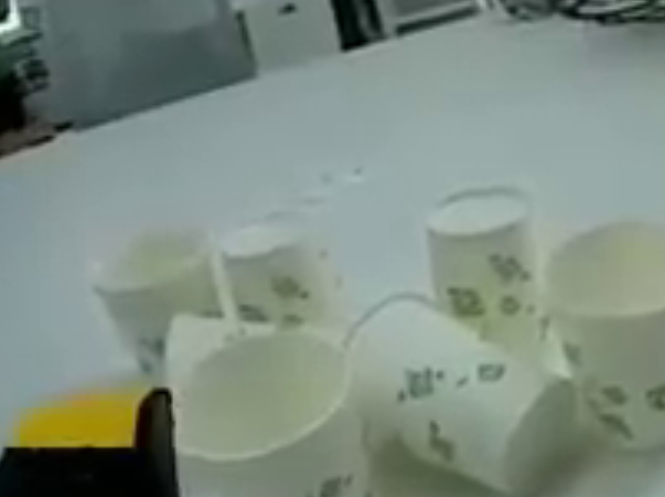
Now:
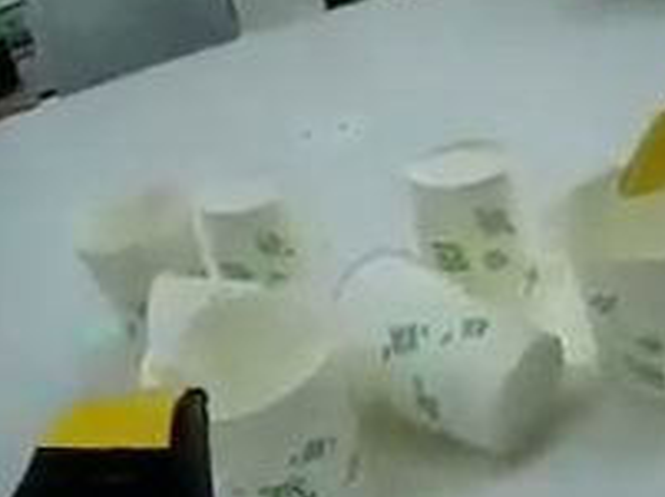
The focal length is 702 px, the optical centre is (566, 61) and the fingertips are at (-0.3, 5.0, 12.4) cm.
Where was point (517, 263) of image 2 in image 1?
[532, 309]
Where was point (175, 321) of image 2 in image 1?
[191, 360]
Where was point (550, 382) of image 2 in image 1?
[563, 426]
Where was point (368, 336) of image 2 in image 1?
[384, 379]
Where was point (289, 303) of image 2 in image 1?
[305, 345]
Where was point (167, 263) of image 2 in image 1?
[184, 303]
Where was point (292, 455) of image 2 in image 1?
[309, 495]
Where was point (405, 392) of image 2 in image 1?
[419, 434]
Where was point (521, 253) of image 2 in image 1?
[535, 299]
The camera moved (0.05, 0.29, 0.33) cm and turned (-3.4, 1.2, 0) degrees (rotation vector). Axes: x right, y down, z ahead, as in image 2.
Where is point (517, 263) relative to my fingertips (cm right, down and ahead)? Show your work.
In image 1: (532, 309)
Lens distortion: small
With the camera's turn undone = (532, 309) rotated by (3.4, -1.2, 0) degrees = (518, 263)
Shift in x = 518 - 517 = 1 px, too small to triangulate
Depth by eye ~ 32.5 cm
Right of the camera ~ -2.3 cm
Down from the camera ~ 9.6 cm
From the fingertips = (right, down, depth) - fingertips = (-2.3, 9.6, 32.5) - (-0.3, 5.0, 12.4) = (-2.0, 4.6, 20.1) cm
Would the fingertips close on that exact spot? no
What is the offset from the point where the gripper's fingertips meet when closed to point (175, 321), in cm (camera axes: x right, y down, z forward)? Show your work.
In image 1: (191, 360)
Lens distortion: too large to triangulate
Depth by eye ~ 25.3 cm
Right of the camera ~ -16.8 cm
Down from the camera ~ 11.2 cm
From the fingertips = (right, down, depth) - fingertips = (-16.8, 11.2, 25.3) - (-0.3, 5.0, 12.4) = (-16.5, 6.2, 12.9) cm
Would the fingertips close on that exact spot? no
